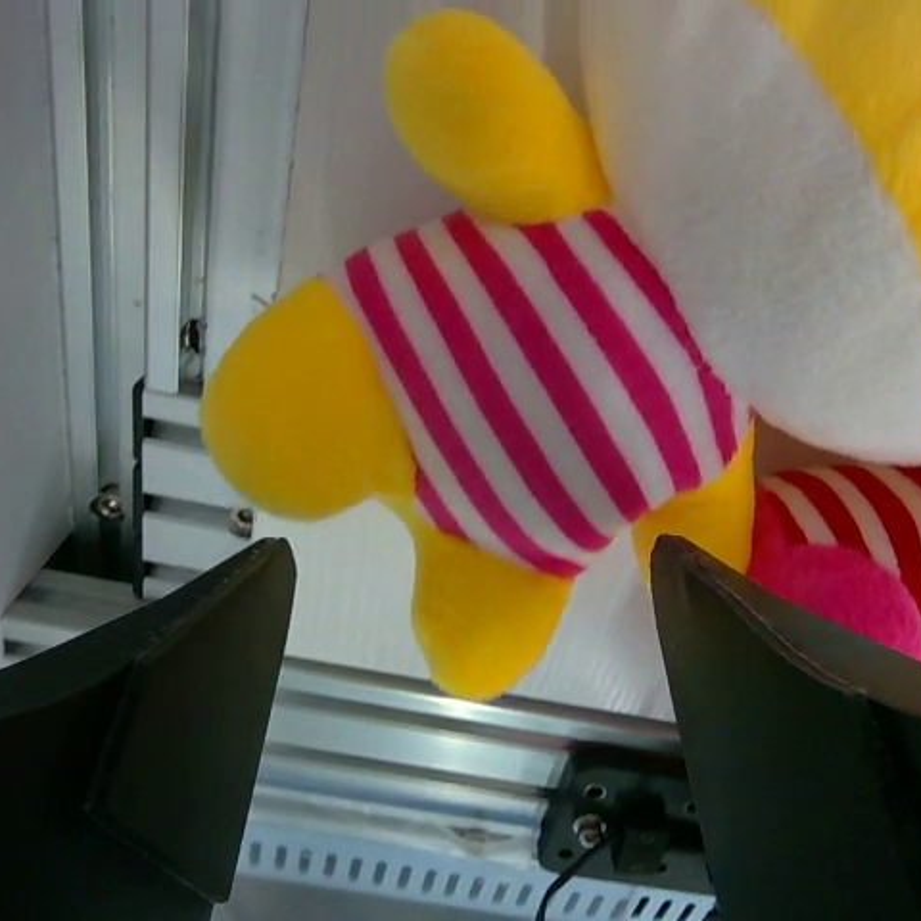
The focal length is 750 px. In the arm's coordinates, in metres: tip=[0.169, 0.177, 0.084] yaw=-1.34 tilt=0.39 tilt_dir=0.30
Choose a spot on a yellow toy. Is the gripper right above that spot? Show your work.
Yellow toy: at (814, 183)
Spot straight below the gripper: (470, 538)
Error right in the picture: about 0.051 m
Error up in the picture: about 0.071 m
Picture right, in the arm's axes = (cos(yaw), sin(yaw)) = (cos(-1.34), sin(-1.34)) = (0.229, -0.973)
Picture up, in the arm's axes = (-sin(yaw), cos(yaw)) = (0.973, 0.229)
Move = error right * picture right + error up * picture up = 0.051 * (0.229, -0.973) + 0.071 * (0.973, 0.229) = (0.081, -0.033) m
New position = tip + move = (0.169, 0.177) + (0.081, -0.033) = (0.250, 0.144) m
Distance to move = sqrt(0.081^2 + (-0.033)^2) = 0.087 m
Lined up (within 0.02 m)? 0.087 >= 0.02, so no
